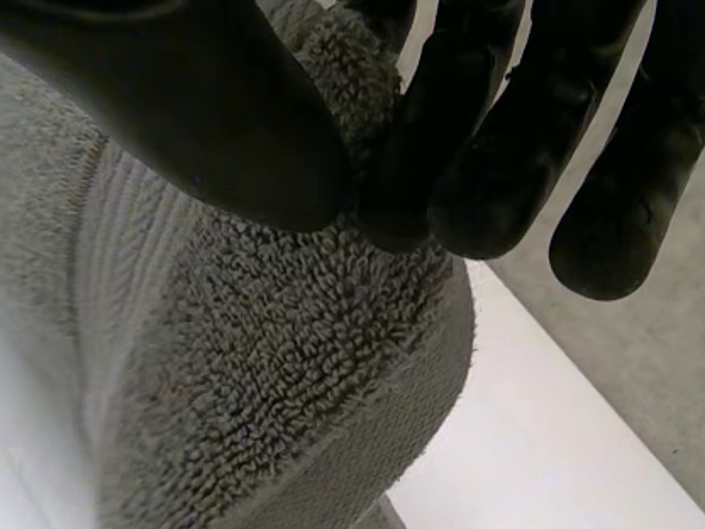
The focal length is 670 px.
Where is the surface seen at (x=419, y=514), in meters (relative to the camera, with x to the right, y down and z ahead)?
(0.044, 0.163, 0.425)

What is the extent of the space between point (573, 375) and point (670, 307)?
0.116 m

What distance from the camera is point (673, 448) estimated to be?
0.633 metres

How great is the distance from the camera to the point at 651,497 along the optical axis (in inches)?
23.04

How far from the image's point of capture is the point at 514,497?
1.591 feet

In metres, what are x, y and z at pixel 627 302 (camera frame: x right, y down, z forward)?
(0.275, 0.038, 0.650)

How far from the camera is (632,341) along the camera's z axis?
65.1cm

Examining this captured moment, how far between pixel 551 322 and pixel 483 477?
26.3cm

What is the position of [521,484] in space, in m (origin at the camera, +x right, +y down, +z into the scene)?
(0.131, 0.170, 0.501)

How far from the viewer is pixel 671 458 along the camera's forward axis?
2.078 ft

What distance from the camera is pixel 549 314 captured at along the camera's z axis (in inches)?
27.58

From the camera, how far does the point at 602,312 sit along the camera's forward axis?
26.25 inches

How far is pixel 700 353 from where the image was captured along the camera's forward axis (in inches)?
24.10

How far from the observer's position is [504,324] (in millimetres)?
660
